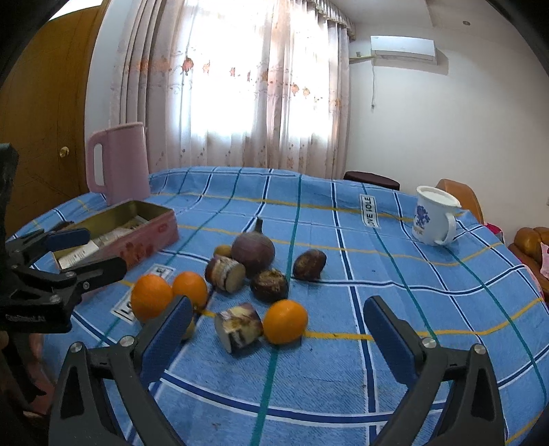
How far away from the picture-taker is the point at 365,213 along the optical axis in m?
0.421

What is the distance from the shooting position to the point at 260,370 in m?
0.135

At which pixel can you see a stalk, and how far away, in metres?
(253, 253), 0.226 metres

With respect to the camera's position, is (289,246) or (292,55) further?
(292,55)

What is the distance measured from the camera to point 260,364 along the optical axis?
0.140 m

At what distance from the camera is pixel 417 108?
164.2 centimetres

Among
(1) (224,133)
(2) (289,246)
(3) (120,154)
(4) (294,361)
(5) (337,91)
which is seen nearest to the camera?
(4) (294,361)

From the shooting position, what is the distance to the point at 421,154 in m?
1.827

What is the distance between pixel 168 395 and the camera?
10.3cm

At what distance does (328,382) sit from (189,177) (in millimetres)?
549

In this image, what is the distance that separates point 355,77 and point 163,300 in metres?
2.903

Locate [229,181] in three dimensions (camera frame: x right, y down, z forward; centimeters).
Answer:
(-11.6, -13.5, 49.9)

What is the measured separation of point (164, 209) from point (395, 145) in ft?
8.242

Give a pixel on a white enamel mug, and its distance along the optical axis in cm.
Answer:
[434, 215], 30.6 cm

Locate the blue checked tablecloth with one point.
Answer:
(395,309)

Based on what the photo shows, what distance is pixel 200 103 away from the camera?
1021 mm

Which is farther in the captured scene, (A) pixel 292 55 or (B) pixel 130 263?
(A) pixel 292 55

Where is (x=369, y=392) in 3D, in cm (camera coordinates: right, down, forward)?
(6.9, 11.6, 11.3)

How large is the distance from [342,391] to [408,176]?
253.3cm

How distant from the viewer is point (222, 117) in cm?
119.3
